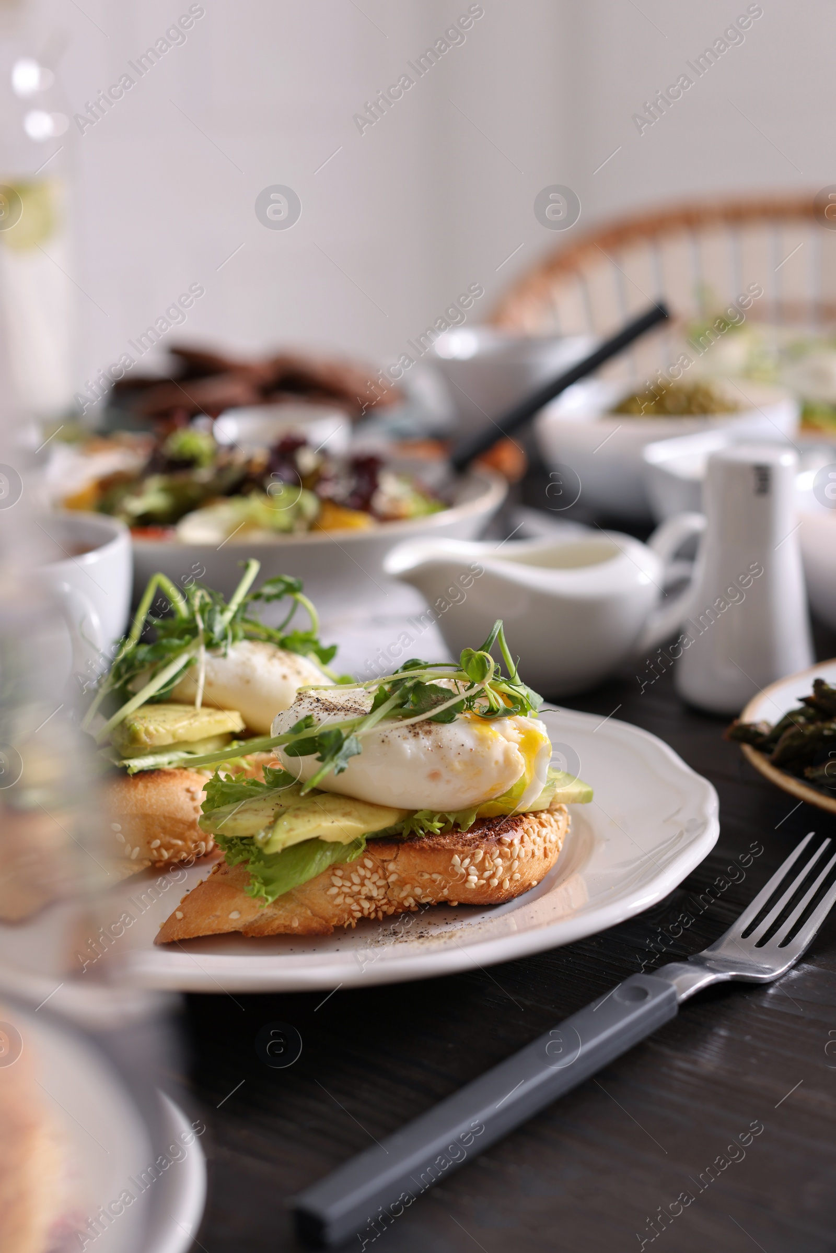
How much does the poached egg located at [425, 757] measure along its longest side, in mm?

Approximately 95 millimeters

From where this photo was taken, how far away is the white ceramic dish located at [450, 941], in mm?

Approximately 545 millimeters

What size is the white gravy boat along its longest edge, in mm?

Approximately 140 millimeters

between the open-faced sandwich located at [386, 806] and the white gravy boat which is further from camera

The white gravy boat

Give an estimate of the distance between the white ceramic dish located at [450, 941] and the open-faced sandwich located at [386, 806]. (in mm)

Approximately 58 millimeters

The open-faced sandwich located at [386, 806]: how long, in mm?

Approximately 151 millimeters

